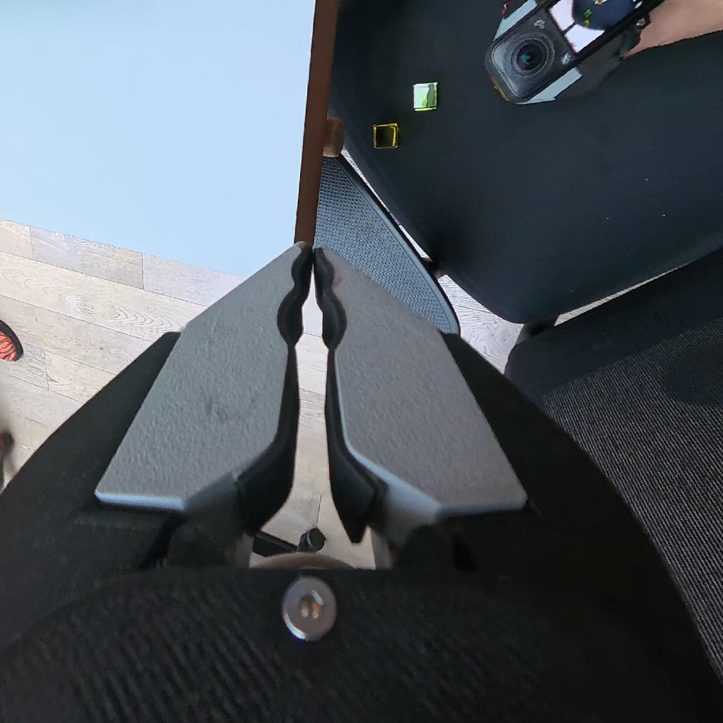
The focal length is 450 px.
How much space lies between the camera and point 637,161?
46.1cm

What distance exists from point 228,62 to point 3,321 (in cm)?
177.9

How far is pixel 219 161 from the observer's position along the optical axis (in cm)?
24.3

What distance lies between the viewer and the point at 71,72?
24.4 cm

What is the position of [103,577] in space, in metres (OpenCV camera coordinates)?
(-0.032, 0.026, 0.058)

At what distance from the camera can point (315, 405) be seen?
4.168 feet

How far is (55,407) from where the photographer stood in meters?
1.61

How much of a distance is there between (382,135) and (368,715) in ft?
1.71

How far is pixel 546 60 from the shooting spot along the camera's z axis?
275 mm

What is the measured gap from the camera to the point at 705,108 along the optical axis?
0.43m

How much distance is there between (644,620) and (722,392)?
0.35 metres

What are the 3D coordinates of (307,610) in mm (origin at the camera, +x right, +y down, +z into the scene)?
(-7, 28, 57)

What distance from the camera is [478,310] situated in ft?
3.39

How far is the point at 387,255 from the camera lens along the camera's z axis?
0.41 meters

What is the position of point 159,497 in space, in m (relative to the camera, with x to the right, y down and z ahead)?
(-0.030, 0.018, 0.066)

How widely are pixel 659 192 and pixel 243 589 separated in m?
0.56

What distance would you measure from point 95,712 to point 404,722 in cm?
2.9
